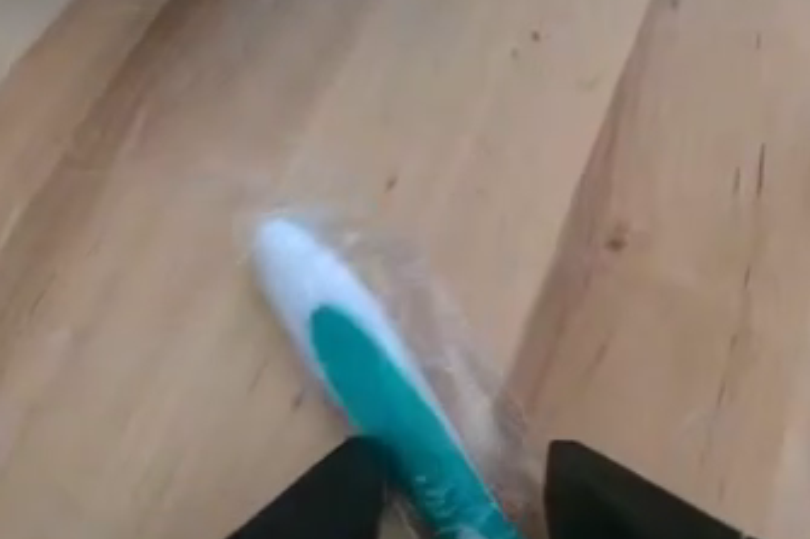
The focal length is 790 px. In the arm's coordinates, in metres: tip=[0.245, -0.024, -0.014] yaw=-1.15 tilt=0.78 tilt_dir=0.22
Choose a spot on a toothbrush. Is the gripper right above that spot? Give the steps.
Toothbrush: pixel (400, 426)
Spot straight below the gripper: (465, 481)
Offset right in the image ≈ -0.011 m
Offset up in the image ≈ 0.006 m
Image right, in the arm's axes = (cos(yaw), sin(yaw)) = (cos(-1.15), sin(-1.15)) = (0.408, -0.913)
Image up, in the arm's axes = (-sin(yaw), cos(yaw)) = (0.913, 0.408)
Move = offset right · image right + offset up · image up = -0.011 · (0.408, -0.913) + 0.006 · (0.913, 0.408) = (0.001, 0.012) m
New position = tip + move = (0.245, -0.024) + (0.001, 0.012) = (0.246, -0.012) m
Distance to move = √(0.001² + 0.012²) = 0.012 m
Lined up (within 0.02 m)? 0.012 < 0.02, so yes
